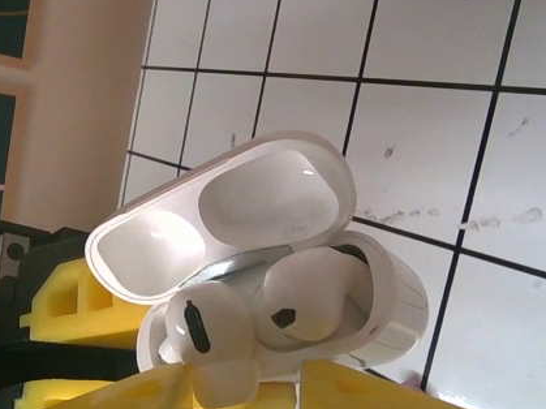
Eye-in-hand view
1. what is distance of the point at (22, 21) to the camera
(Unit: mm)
558 millimetres.
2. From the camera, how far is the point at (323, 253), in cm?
10.5 centimetres.
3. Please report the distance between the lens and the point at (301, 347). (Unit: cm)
10.2 centimetres.
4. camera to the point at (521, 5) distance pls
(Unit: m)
0.310 metres.
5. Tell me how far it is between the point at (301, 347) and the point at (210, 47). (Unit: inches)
17.6 inches.
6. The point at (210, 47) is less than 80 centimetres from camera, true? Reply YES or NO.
YES.
